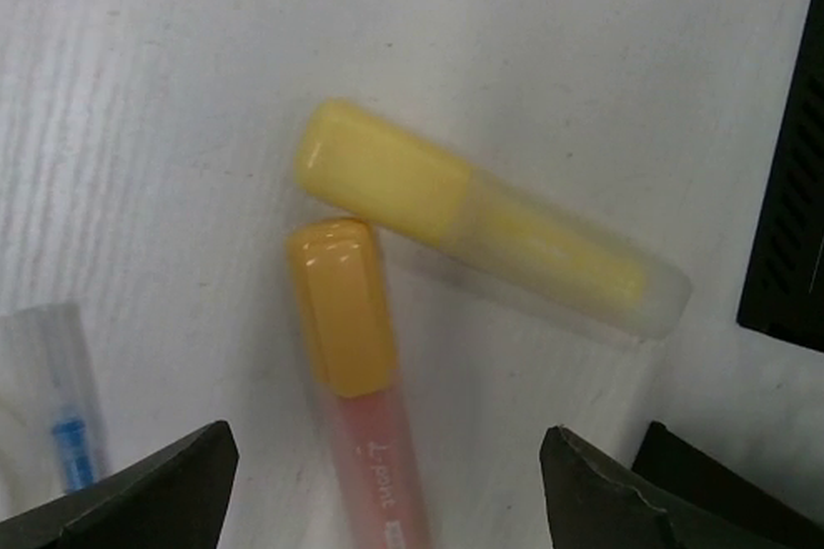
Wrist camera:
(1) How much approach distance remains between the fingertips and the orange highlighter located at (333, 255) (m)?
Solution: 0.042 meters
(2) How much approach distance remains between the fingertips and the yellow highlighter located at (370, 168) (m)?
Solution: 0.056 meters
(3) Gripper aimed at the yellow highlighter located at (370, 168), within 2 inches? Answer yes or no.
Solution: yes
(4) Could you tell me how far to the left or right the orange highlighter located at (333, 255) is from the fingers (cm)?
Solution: left: 1.4 centimeters
